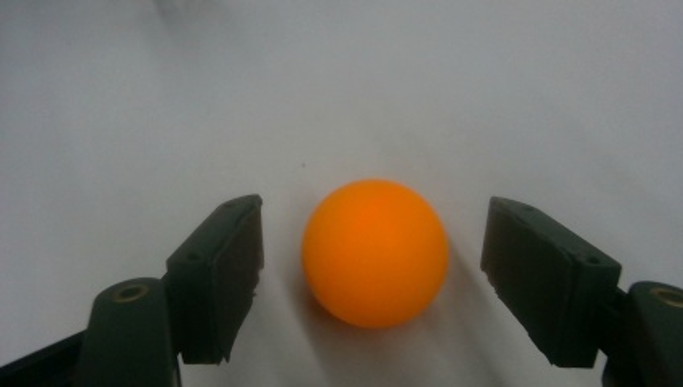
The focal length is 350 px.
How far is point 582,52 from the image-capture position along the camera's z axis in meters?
0.16

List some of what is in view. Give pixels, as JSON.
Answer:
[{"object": "orange ball", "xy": [374, 250]}]

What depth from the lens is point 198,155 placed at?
14.2cm

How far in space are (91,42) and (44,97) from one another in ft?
0.12

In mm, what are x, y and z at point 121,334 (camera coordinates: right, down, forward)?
(-33, 21, 52)

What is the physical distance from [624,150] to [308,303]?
0.14 meters

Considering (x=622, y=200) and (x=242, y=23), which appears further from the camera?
(x=242, y=23)

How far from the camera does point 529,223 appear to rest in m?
0.08

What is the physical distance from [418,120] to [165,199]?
0.11 m

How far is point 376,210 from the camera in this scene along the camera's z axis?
0.09 meters

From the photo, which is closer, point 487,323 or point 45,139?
point 487,323

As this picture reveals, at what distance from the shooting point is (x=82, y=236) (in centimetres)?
12.8

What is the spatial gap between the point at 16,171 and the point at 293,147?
113 millimetres

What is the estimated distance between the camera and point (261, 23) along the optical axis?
6.97 inches

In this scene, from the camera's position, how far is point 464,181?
134 mm

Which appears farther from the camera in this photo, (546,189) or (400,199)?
(546,189)

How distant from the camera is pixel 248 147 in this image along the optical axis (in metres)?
0.14

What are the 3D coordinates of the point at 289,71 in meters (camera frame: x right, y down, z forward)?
(-0.024, -0.056, 0.162)
